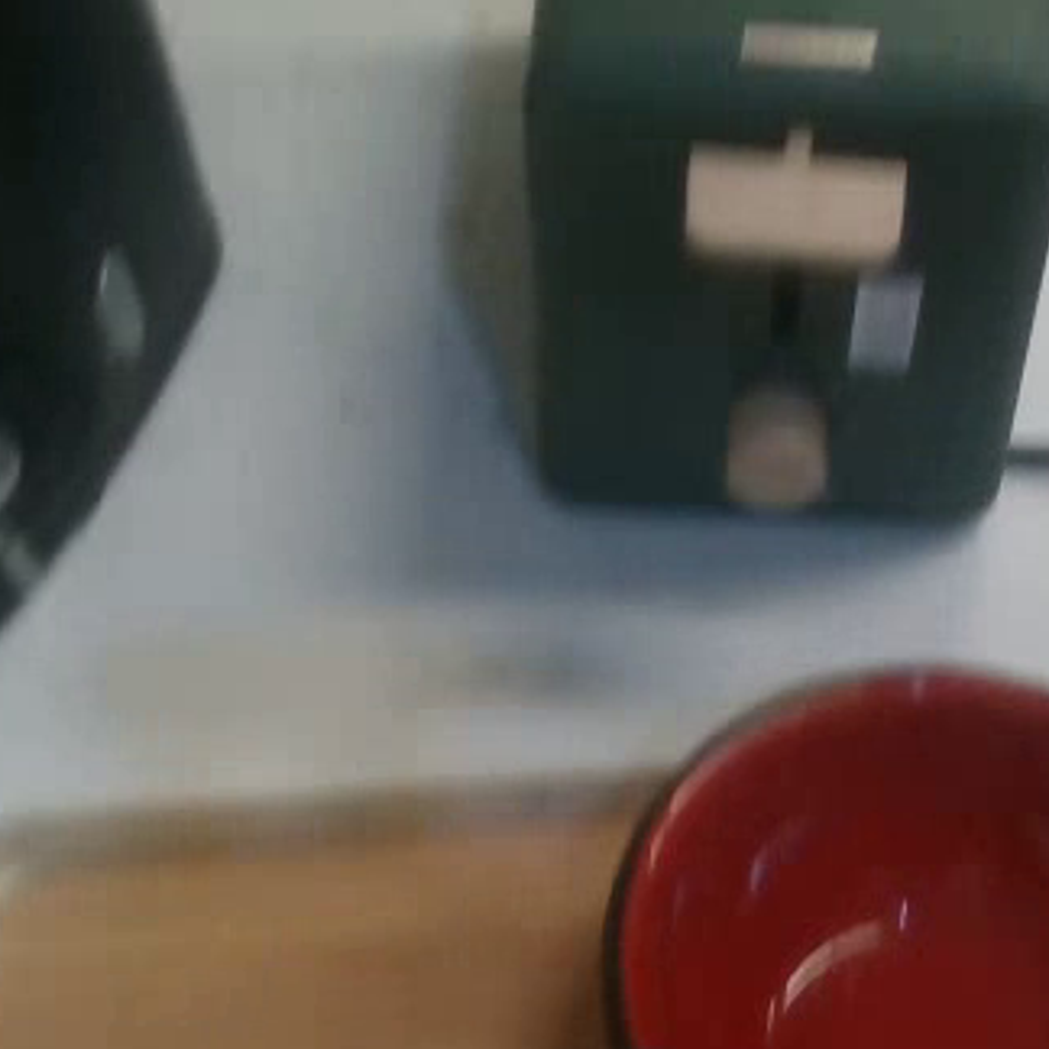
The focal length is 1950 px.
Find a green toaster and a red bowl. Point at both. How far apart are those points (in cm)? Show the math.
Green toaster: pixel (798, 179), depth ≈ 44.1 cm
Red bowl: pixel (956, 963), depth ≈ 48.1 cm
Gap across the image ≈ 18.5 cm
Depth gap = 48.1 - 44.1 = 4.0 cm
Total distance = √(gap across the image² + depth gap²) = √(18.5² + 4.0²) = 18.9 cm
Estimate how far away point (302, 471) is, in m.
0.575
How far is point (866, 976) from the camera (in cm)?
48.0
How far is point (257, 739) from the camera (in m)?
0.522
